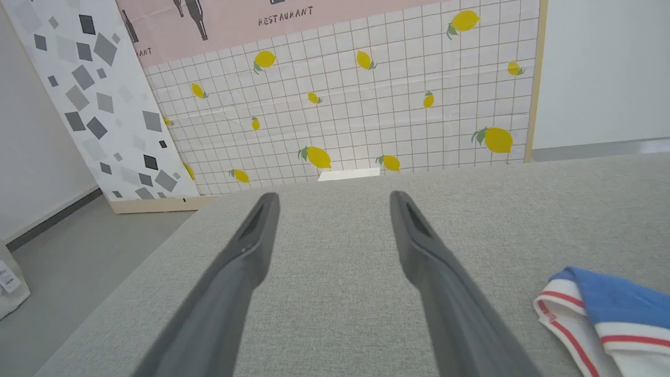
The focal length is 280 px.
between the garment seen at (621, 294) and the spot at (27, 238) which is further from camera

The spot at (27, 238)

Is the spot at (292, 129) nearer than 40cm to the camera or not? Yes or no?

No

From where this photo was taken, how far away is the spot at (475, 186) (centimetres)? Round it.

40cm

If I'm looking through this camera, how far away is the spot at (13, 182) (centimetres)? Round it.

125cm

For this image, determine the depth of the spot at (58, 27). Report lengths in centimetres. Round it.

92cm

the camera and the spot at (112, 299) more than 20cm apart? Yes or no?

Yes

